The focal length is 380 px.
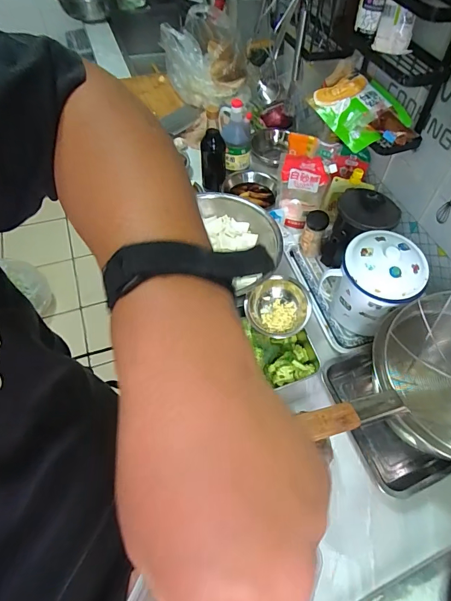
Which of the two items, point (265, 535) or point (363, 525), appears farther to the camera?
point (363, 525)

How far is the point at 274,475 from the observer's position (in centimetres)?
15.7

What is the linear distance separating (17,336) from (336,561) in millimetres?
598

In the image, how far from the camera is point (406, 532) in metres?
0.617

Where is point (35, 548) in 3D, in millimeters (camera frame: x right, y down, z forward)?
(-120, 158, 270)

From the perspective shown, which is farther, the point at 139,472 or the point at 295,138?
the point at 295,138

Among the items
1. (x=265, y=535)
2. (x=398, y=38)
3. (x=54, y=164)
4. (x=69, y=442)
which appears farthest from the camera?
(x=398, y=38)

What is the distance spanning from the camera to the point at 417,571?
58.8 cm

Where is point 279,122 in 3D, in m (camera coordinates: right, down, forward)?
(0.178, -0.574, 1.168)

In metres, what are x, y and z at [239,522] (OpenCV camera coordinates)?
(0.006, 0.082, 0.147)

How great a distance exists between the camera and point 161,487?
155 mm

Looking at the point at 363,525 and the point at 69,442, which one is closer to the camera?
the point at 69,442

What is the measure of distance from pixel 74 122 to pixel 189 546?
0.242 metres

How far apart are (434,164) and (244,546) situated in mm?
821

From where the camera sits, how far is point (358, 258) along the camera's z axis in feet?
2.358

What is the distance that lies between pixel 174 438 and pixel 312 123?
1185mm

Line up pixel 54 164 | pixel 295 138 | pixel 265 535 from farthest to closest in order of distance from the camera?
1. pixel 295 138
2. pixel 54 164
3. pixel 265 535

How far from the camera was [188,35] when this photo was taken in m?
1.217

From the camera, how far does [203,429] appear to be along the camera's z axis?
0.161 m

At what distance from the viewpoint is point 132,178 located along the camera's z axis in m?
0.262

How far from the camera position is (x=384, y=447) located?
69.4 cm

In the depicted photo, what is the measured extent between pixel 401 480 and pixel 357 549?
5.20 inches

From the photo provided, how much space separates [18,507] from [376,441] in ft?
2.045
